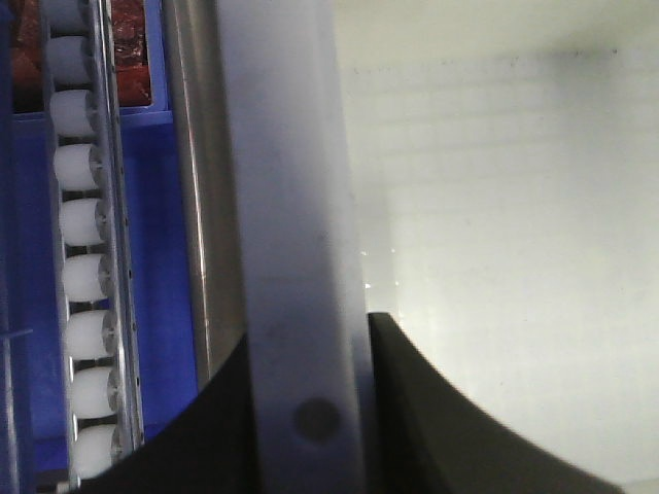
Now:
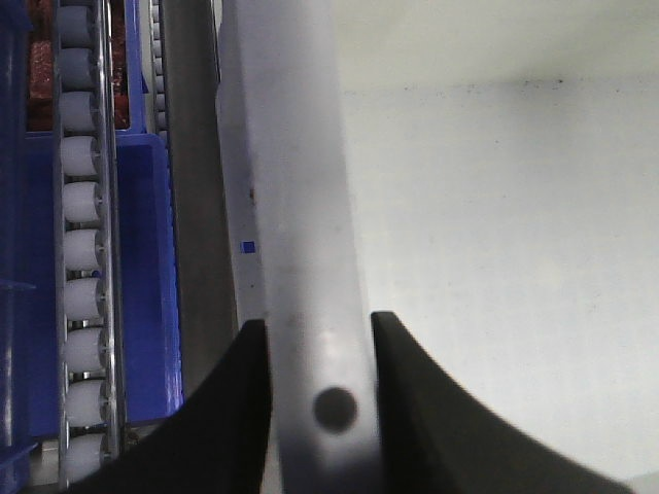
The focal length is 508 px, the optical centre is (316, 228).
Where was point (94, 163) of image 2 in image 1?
[94, 176]
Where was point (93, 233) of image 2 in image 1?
[96, 258]
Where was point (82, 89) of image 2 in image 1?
[78, 86]
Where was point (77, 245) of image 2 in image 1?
[79, 273]
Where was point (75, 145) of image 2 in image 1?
[72, 155]
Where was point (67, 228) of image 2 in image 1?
[67, 253]
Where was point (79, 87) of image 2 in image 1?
[74, 85]
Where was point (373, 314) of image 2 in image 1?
moved
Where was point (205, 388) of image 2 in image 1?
on the gripper
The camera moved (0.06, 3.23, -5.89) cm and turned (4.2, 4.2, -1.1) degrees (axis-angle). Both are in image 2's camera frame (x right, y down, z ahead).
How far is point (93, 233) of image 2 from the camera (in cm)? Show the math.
Same point in image 1: (96, 258)
Lens distortion: small
Corrected for the turn = (96, 258) rotated by (-4.2, -4.2, 1.1) degrees = (48, 293)
Parallax in y = 293 - 233 = 60 px
Pixels from centre = 293 - 228 = 65 px
Depth = (focal length * move down - pixels from centre * move ahead) / parallax = (508 * 3.23 - 65 * (-5.89)) / 60 = (1640.84 - (-382.85)) / 60 = 2023.69 / 60 = 33.7 cm
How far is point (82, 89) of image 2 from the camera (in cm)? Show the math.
Same point in image 1: (78, 86)
Lens distortion: small
Corrected for the turn = (78, 86) rotated by (-4.2, -4.2, 1.1) degrees = (38, 116)
Parallax in x = 38 - 82 = -44 px
Pixels from centre = 38 - 316 = -278 px
Depth = (focal length * move right - pixels from centre * move ahead) / parallax = (508 * 0.06 - (-278) * (-5.89)) / (-44) = (30.48 - 1637.42) / (-44) = -1606.94 / (-44) = 36.5 cm
